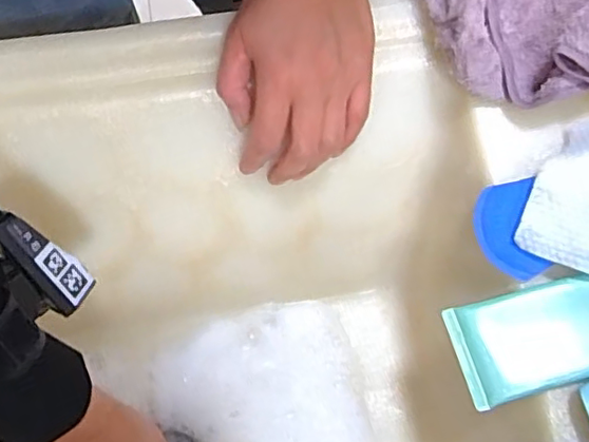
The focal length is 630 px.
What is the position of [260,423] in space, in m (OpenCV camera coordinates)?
(-0.028, 0.159, 0.496)

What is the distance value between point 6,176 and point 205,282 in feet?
0.545

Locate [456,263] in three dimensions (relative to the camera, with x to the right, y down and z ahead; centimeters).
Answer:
(11.1, 2.9, 44.4)

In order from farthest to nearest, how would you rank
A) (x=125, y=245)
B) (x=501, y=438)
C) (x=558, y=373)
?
(x=125, y=245)
(x=501, y=438)
(x=558, y=373)

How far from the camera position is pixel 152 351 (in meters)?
0.504

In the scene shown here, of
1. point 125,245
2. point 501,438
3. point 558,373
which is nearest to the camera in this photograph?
point 558,373

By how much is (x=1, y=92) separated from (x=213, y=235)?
0.179m

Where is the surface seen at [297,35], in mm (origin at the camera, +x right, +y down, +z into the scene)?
(1, -112, 382)

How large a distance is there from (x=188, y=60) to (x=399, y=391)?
0.300 metres

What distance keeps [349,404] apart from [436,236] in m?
0.153

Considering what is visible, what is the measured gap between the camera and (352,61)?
0.399m

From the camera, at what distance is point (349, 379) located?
1.687 ft

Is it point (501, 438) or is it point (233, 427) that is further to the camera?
point (233, 427)

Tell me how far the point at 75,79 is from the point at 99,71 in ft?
0.057

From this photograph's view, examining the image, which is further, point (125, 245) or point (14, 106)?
point (125, 245)

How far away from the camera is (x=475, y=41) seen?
1.294ft

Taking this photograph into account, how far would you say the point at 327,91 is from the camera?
1.304ft

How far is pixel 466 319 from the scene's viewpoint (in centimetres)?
39.0

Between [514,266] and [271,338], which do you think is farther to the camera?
[271,338]

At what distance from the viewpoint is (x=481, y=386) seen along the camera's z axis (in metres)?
0.378

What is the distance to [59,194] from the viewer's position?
43.8 centimetres

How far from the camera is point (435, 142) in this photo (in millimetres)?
451

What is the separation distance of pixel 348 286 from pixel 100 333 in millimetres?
201
